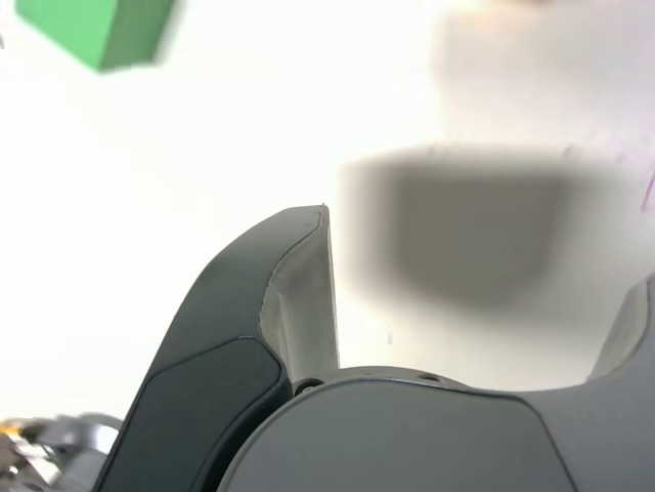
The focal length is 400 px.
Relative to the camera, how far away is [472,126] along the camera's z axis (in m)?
0.185

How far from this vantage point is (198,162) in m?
0.227

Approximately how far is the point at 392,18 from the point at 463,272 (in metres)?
0.134

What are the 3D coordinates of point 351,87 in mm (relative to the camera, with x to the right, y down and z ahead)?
(13, -75, 189)

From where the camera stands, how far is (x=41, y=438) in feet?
1.305

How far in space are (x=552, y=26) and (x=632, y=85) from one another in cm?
4.2

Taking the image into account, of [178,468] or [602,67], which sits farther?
[602,67]

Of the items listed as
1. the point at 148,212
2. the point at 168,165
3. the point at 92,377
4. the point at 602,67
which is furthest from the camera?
the point at 92,377

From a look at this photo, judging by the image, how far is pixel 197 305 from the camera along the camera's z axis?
0.272ft

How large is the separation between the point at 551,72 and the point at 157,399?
7.41 inches

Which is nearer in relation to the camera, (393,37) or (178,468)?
(178,468)

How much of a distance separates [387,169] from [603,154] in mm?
97

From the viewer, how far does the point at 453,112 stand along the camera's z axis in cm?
18.4

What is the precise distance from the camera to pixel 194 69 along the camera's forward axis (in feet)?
0.659

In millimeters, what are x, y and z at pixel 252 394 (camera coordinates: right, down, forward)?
(-12, 24, 64)

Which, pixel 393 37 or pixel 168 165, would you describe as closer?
pixel 393 37

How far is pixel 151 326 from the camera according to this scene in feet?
1.013

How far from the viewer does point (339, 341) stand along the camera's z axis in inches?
10.72

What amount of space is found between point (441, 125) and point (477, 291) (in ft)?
0.320

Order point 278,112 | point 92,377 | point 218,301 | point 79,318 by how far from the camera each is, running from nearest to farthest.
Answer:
point 218,301 < point 278,112 < point 79,318 < point 92,377

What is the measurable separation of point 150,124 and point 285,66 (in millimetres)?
86

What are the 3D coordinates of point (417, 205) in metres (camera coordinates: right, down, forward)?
(0.049, -0.022, 0.211)

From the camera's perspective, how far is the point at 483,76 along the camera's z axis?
0.174 m
